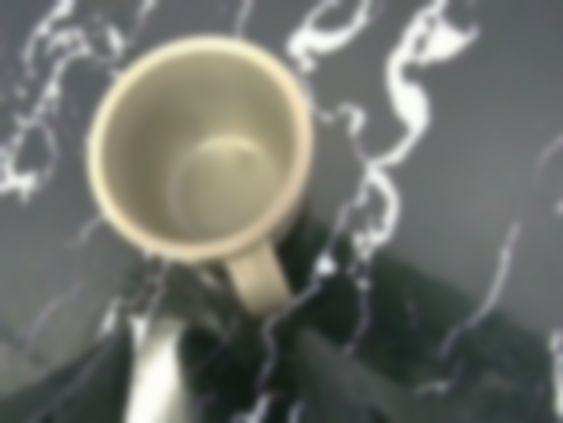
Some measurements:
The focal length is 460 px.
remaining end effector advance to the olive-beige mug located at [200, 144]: 7.0 centimetres
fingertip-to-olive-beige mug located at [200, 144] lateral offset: left by 0.5 centimetres
